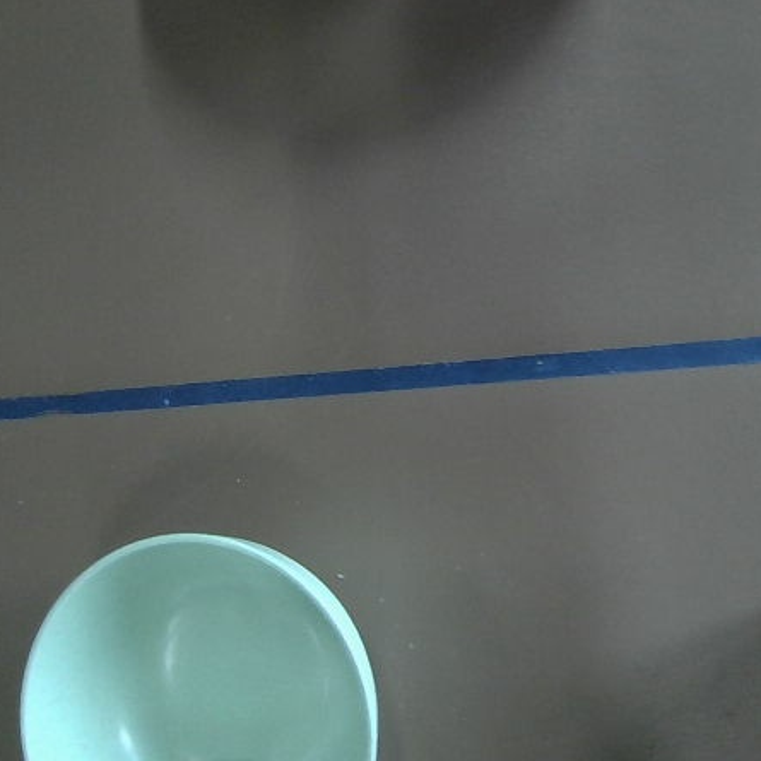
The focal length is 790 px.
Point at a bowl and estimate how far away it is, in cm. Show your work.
Position in the image: (195, 645)
Endpoints: (33, 647), (363, 647)
Apparent size = 363 - 33 = 330 px
Physical size: about 12.7 cm
Distance = focal length * physical size / apparent size = 790 * 12.7 / 330 = 30.4 cm
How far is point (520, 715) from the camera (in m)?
0.32
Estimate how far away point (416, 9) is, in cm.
34.1
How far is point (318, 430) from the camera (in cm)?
33.8
